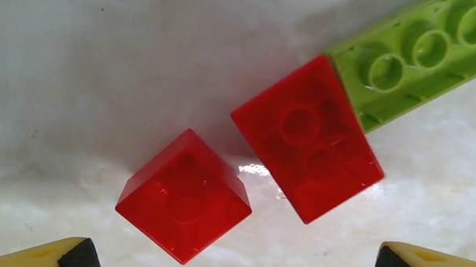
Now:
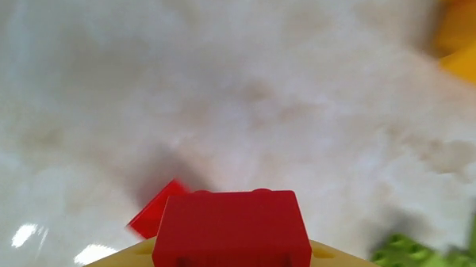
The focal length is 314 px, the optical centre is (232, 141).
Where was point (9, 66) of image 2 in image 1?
out of view
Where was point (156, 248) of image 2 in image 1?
on the gripper
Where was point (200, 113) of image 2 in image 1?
out of view
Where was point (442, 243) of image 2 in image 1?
out of view
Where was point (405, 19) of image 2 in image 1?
out of view
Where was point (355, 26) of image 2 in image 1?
out of view
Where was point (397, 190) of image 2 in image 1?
out of view
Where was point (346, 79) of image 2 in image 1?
out of view
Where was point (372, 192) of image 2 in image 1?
out of view
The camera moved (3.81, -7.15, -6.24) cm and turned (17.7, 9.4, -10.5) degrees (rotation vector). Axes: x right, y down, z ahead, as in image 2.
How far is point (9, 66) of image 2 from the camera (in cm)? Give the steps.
Same point in image 1: out of view, so can't triangulate
Estimated depth: about 15.1 cm
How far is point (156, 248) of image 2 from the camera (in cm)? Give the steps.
Same point in image 1: it moves with the camera, so can't triangulate
Estimated depth: about 6.5 cm
